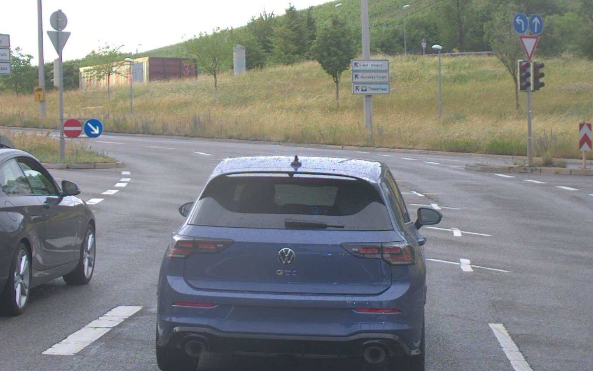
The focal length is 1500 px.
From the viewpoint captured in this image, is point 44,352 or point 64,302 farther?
point 64,302

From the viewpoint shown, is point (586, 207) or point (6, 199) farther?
point (586, 207)

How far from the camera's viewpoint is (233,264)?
9.00 meters

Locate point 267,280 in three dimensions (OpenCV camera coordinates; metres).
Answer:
(-0.18, 0.56, 8.95)

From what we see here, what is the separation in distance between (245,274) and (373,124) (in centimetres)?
5971

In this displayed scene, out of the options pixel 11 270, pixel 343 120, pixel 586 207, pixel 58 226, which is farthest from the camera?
pixel 343 120

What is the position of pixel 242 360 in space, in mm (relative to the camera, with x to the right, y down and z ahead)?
(-324, 1032, 8917)

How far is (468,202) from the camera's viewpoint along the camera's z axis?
2992 cm

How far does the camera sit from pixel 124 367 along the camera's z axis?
399 inches

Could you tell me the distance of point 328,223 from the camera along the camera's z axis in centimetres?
900

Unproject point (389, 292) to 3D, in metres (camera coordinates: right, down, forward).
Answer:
(0.55, 0.64, 8.99)

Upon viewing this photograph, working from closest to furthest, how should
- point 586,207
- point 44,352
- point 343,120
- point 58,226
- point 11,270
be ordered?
point 44,352, point 11,270, point 58,226, point 586,207, point 343,120

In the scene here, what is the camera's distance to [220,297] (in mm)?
9015

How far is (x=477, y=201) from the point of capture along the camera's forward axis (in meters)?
30.2

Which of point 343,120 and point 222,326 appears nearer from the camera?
point 222,326

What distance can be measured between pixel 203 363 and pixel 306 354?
619 millimetres

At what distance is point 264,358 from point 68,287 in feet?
21.7

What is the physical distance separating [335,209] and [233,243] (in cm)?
65

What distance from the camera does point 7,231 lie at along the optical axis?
1208 centimetres

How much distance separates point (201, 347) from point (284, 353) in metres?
0.51

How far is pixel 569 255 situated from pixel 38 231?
8.98 meters

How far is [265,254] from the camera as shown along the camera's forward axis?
8.94 m

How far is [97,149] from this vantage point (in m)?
51.0
